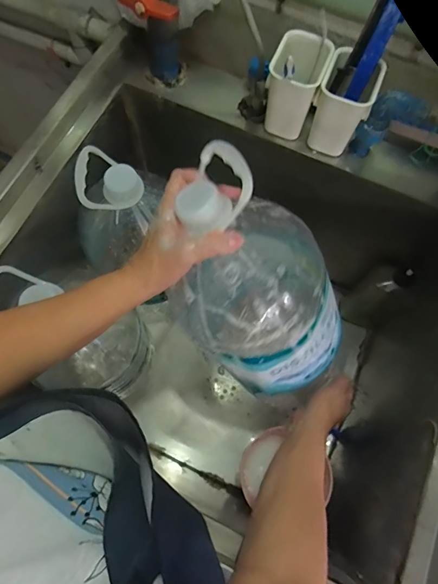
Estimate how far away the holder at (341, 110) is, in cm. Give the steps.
Endpoints: (352, 48), (311, 150)
Actual size ≈ 15.6 cm
Size in pixels = √((352 − 311)² + (150 − 48)²) = 110 px
Focal length ≈ 390 px
Depth = focal length × actual size ÷ size in pixels = 390 × 15.6 ÷ 110 = 55.3 cm
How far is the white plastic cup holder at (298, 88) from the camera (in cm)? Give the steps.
Endpoints: (312, 33), (270, 134)
Actual size ≈ 15.7 cm
Size in pixels = √((312 − 270)² + (134 − 33)²) = 109 px
Depth = focal length × actual size ÷ size in pixels = 390 × 15.7 ÷ 109 = 56.2 cm
